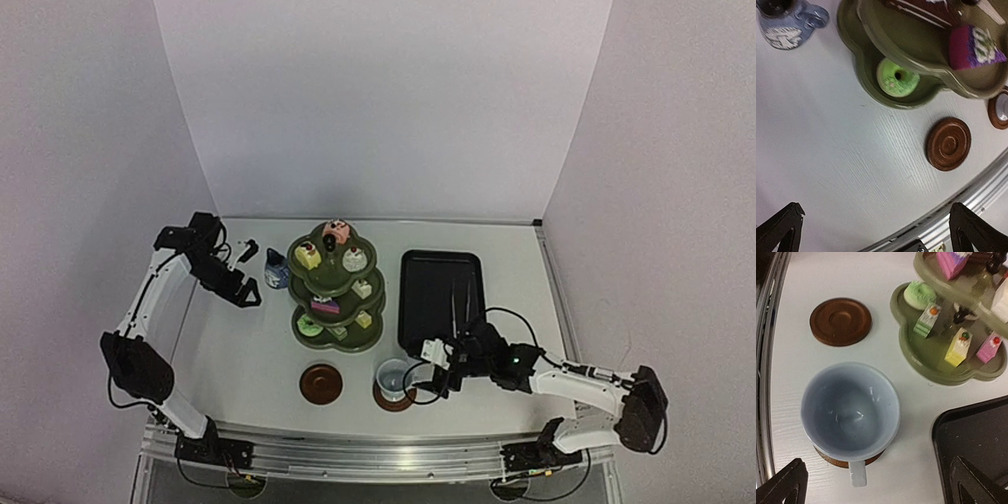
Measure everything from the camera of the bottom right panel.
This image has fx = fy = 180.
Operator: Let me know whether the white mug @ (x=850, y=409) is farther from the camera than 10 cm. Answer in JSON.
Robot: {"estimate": true}
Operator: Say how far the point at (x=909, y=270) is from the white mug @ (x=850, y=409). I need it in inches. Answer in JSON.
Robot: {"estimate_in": 15.5}
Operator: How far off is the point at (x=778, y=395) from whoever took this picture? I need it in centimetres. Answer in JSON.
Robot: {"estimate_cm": 23.8}
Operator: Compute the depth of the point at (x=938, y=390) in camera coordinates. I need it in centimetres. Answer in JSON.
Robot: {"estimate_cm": 28.4}
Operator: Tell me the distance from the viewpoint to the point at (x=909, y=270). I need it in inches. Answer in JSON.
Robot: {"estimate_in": 16.3}
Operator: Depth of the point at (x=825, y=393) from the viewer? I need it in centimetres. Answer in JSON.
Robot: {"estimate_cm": 16.4}
